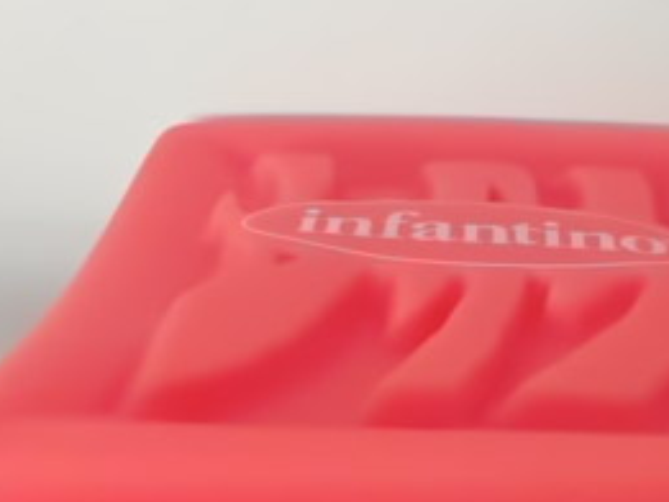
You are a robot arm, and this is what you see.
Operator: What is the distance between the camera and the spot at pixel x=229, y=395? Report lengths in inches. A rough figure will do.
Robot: The camera is 3 in from the spot at pixel x=229, y=395.
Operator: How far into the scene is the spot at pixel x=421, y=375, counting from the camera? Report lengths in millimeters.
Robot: It's roughly 78 mm from the lens.
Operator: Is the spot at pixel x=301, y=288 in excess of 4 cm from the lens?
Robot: Yes
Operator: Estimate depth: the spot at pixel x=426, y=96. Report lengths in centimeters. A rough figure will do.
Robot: It's roughly 11 cm from the lens.
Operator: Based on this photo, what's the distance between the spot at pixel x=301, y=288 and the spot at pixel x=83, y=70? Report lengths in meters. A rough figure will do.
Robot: Estimated: 0.04 m.
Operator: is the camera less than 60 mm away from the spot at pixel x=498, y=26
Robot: No
